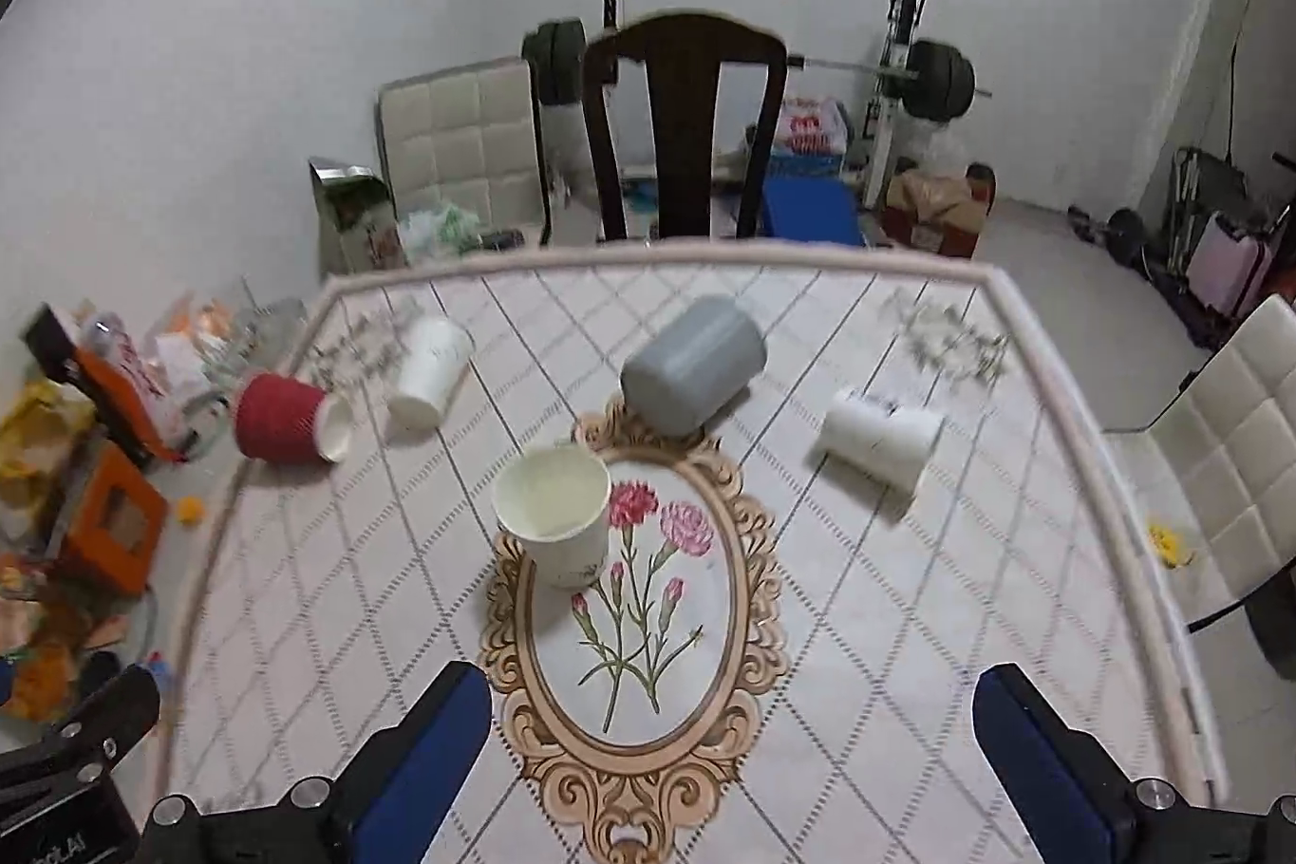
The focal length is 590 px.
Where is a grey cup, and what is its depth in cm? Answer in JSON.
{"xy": [694, 365], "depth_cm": 44.3}
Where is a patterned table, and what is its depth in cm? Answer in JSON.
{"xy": [925, 616], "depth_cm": 41.1}
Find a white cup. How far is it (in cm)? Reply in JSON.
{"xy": [428, 374], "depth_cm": 45.5}
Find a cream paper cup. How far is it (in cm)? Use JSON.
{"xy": [554, 516], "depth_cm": 35.7}
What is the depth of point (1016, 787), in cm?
9.2
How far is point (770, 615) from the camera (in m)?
0.406
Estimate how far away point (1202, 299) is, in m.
1.938
